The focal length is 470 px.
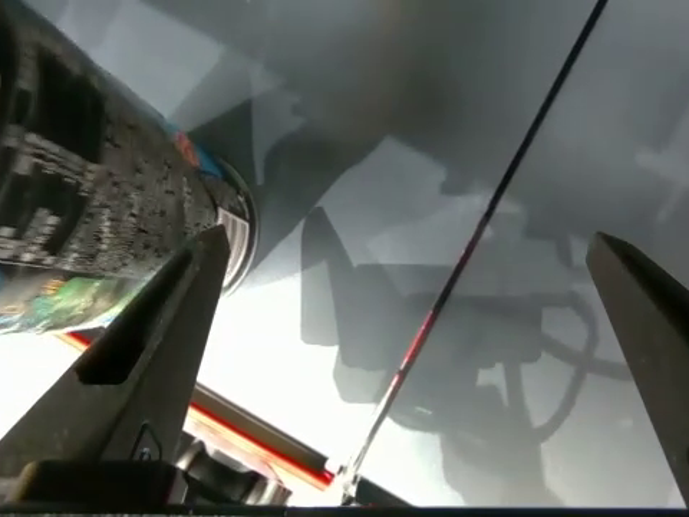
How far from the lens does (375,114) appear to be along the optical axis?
0.204m

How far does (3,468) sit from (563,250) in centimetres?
18.7

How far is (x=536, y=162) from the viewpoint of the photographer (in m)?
0.196

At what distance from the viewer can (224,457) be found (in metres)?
0.196

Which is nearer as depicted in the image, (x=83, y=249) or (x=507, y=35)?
(x=83, y=249)

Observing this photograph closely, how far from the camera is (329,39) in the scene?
0.211 meters

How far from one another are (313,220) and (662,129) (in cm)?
15.6

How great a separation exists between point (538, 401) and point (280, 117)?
16.0cm

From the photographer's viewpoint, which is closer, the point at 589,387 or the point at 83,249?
the point at 83,249

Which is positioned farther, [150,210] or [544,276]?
[544,276]

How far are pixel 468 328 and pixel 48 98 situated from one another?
0.156 meters

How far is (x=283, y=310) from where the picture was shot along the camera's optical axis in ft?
0.641

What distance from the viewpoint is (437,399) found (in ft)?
0.608

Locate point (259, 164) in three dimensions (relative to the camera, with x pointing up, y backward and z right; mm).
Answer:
(40, -205, -36)

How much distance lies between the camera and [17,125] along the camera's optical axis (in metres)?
0.075

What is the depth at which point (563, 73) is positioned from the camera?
0.201 metres

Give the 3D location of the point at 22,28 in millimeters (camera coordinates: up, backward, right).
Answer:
(37, -80, -51)

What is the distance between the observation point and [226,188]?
0.162m

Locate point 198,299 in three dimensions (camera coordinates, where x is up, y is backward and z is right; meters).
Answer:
(-0.009, -0.107, -0.032)

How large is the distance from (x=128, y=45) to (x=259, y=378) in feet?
0.515
